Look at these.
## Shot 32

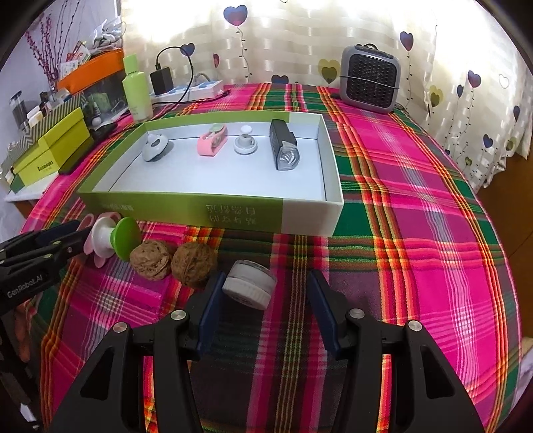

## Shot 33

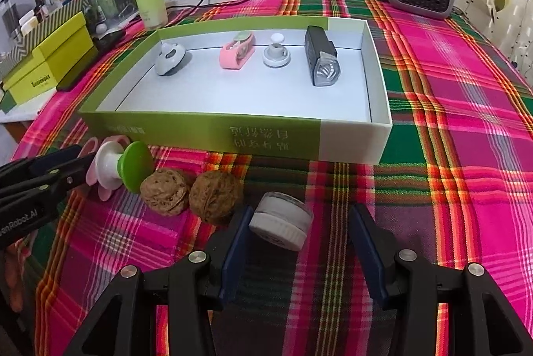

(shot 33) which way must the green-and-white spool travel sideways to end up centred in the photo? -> Right
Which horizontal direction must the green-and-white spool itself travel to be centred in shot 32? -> Right
